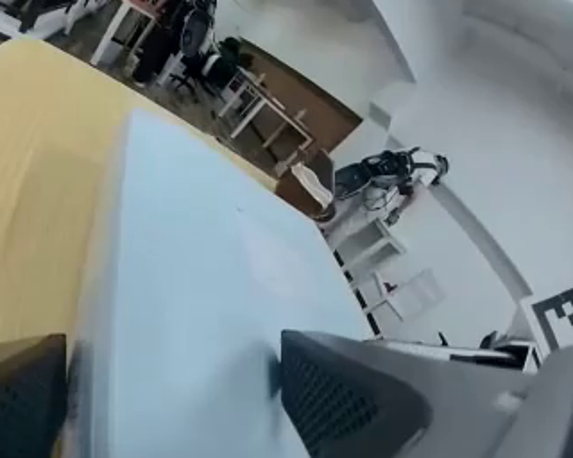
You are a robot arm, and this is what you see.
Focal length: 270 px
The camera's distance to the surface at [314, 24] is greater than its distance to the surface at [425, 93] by 176 centimeters.
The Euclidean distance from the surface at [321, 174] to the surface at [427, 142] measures 231 centimeters.
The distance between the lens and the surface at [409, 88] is 328 centimeters.
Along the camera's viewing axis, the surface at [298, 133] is 473 centimeters out.
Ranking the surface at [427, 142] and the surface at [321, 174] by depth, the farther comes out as the surface at [427, 142].
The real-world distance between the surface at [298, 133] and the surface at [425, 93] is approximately 215 centimeters.
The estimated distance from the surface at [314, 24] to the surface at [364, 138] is 336 centimeters.
